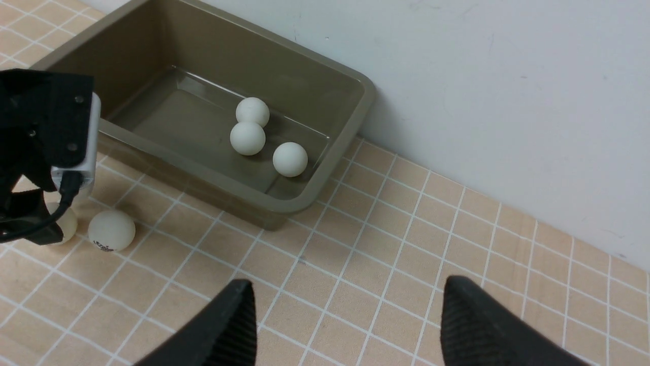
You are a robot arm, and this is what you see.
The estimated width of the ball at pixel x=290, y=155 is 1.5 inches.
